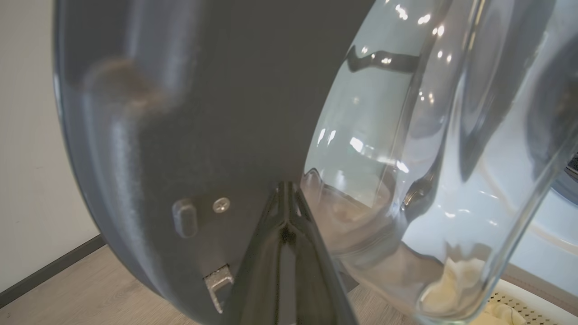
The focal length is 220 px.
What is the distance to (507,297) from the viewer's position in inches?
15.79

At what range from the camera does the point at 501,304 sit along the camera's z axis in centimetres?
40.0

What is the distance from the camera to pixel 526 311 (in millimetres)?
386

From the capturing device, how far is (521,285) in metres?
0.39

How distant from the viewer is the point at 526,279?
404mm

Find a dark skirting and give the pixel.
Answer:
(49, 271)

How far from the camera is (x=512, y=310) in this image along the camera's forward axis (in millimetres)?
402

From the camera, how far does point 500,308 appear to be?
1.276 ft
